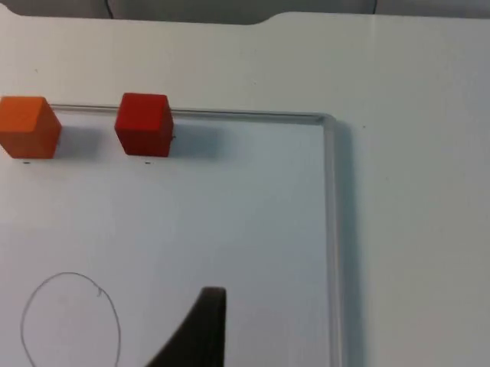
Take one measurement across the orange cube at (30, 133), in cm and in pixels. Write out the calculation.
True size: about 6.7 cm
Endpoints: (30, 97), (30, 157)
Apparent size = 157 - 97 = 60 px
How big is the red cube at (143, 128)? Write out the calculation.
True size: about 6.8 cm
Endpoints: (142, 155), (146, 94)
Apparent size = sqrt((146 - 142)^2 + (155 - 94)^2) = 61 px
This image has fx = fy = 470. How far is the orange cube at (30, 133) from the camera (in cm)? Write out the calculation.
Distance from the camera = focal length * true size / apparent size = 470 * 6.7 / 60 = 52.5 cm
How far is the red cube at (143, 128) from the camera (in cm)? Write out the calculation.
Distance from the camera = focal length * true size / apparent size = 470 * 6.8 / 61 = 52.4 cm
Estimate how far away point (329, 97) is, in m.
0.569
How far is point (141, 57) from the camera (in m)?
0.618
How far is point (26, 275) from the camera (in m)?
0.473
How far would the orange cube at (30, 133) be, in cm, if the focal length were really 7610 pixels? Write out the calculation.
Distance from the camera = focal length * true size / apparent size = 7610 * 6.7 / 60 = 849.8 cm
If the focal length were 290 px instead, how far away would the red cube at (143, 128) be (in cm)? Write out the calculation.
Distance from the camera = focal length * true size / apparent size = 290 * 6.8 / 61 = 32.3 cm
